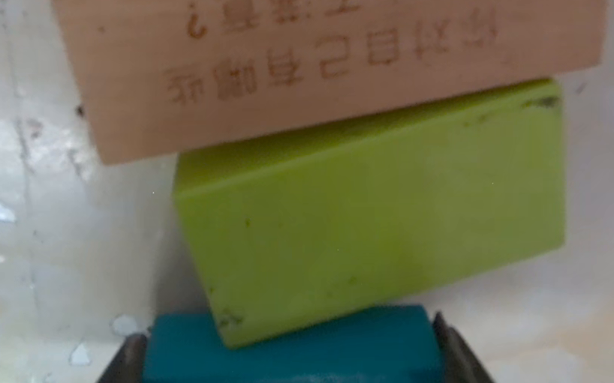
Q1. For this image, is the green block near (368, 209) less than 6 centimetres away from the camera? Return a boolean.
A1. False

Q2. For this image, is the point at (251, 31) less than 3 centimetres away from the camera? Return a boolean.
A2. False

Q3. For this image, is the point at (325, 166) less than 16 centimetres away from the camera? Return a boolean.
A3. True

